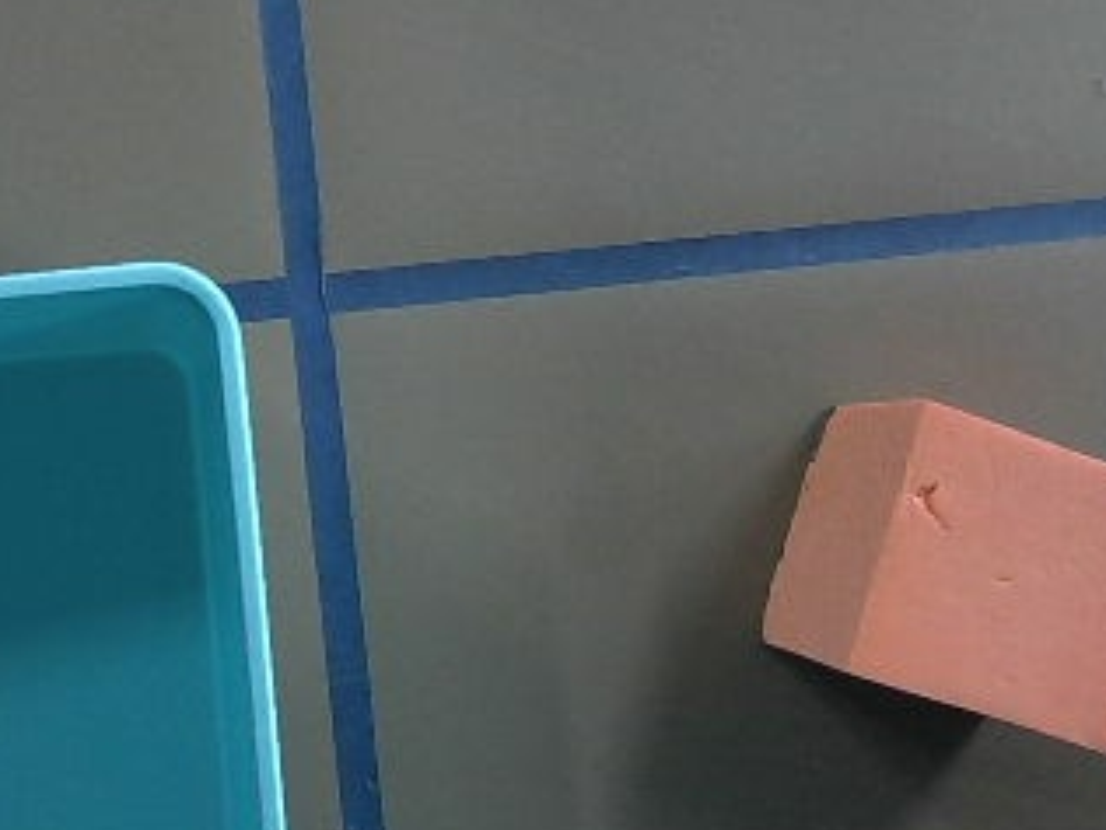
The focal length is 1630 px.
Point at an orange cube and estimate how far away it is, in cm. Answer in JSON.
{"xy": [971, 562], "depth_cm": 34.9}
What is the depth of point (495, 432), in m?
0.399
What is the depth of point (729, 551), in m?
0.403
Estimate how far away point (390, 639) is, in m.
0.395
